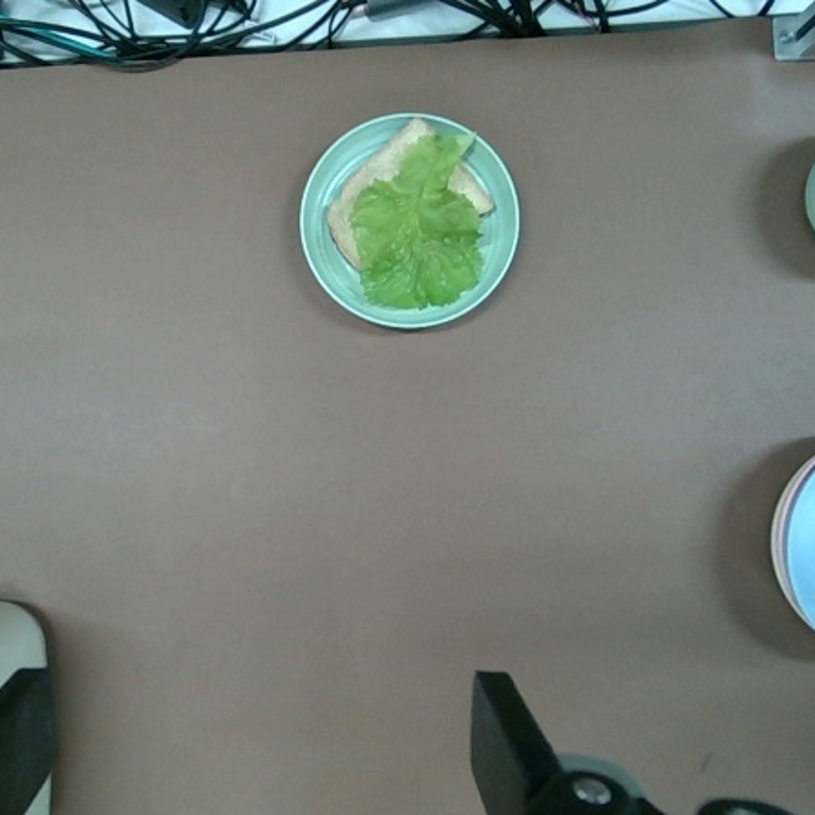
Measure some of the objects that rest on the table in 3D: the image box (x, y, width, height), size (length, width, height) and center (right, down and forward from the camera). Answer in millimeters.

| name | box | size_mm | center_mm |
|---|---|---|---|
| mint green plate | [300, 113, 219, 216] | [196, 193, 20] | [-1, -169, 670] |

